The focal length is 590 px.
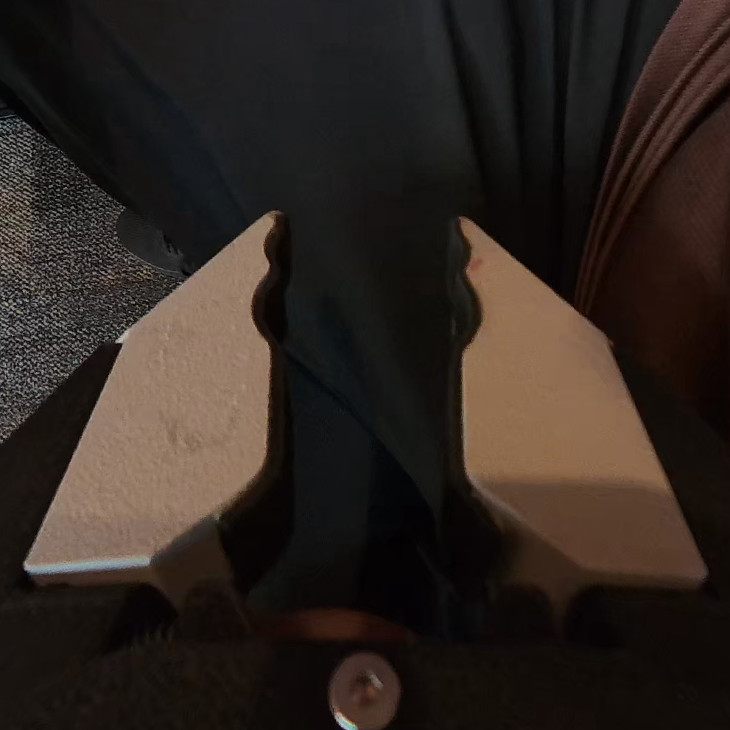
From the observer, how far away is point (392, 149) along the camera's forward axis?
169mm

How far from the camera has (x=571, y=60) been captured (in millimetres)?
167

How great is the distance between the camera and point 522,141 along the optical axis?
17.0 centimetres

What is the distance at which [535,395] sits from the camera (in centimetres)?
8.5

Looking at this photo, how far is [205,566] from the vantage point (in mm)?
71

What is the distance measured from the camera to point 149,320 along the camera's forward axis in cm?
9.8
